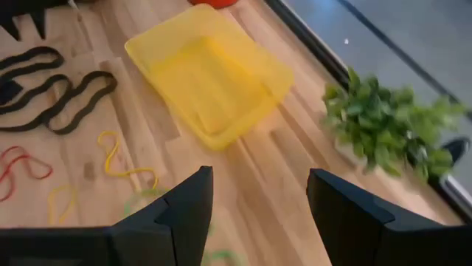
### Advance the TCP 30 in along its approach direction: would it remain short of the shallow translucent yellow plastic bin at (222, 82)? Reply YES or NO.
NO

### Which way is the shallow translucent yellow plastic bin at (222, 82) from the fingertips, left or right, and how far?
I'd say 1.8 in to the left.

